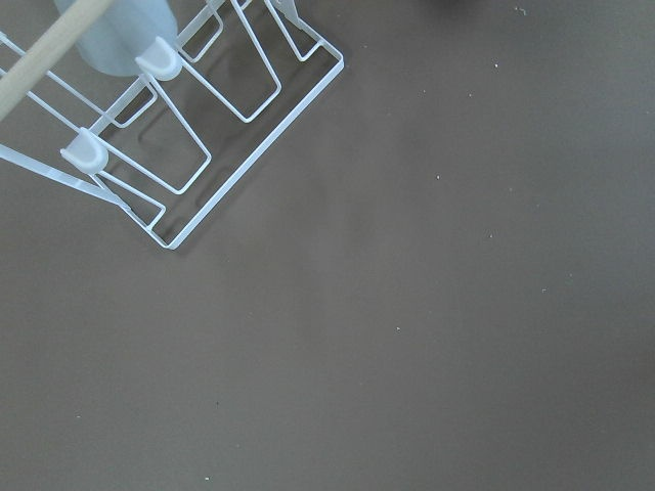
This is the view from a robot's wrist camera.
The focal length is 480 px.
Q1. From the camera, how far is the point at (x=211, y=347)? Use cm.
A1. 40.9 centimetres.

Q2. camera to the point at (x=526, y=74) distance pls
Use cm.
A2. 40.7 centimetres.

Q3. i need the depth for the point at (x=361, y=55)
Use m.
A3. 0.423 metres.

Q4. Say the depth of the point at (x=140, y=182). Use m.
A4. 0.431 metres.

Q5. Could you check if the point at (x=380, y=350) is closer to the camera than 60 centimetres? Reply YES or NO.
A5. YES.

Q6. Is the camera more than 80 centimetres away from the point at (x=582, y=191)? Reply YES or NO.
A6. NO.

